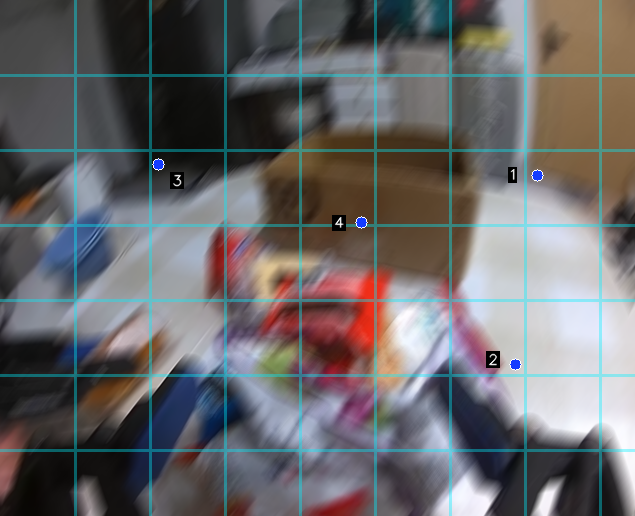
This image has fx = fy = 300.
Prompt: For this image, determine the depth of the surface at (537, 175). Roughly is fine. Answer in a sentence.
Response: Along the camera's viewing axis, the surface at (537, 175) is 1675 millimetres out.

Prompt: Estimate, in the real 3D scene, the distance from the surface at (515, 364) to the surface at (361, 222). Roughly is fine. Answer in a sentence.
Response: The surface at (515, 364) and the surface at (361, 222) sit about 190 millimetres from each other.

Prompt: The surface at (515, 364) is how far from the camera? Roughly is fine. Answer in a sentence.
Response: The picture puts the surface at (515, 364) at a depth of 200 millimetres.

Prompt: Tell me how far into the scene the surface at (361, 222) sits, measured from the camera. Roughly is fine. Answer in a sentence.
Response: The surface at (361, 222) is at a depth of 274 millimetres.

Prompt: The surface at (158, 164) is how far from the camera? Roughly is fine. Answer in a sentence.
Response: Measured from the camera, the surface at (158, 164) is 2609 millimetres away.

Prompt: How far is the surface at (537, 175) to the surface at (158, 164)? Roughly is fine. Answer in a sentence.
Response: The surface at (537, 175) and the surface at (158, 164) sit about 3338 millimetres from each other.

